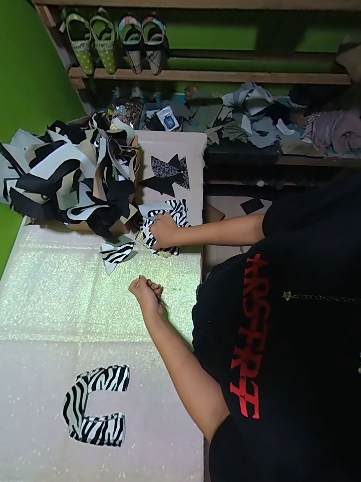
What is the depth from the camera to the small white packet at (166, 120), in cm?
88.2
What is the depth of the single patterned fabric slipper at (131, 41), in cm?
65.6
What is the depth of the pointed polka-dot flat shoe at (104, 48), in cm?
65.7
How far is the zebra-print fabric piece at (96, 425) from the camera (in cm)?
45.8
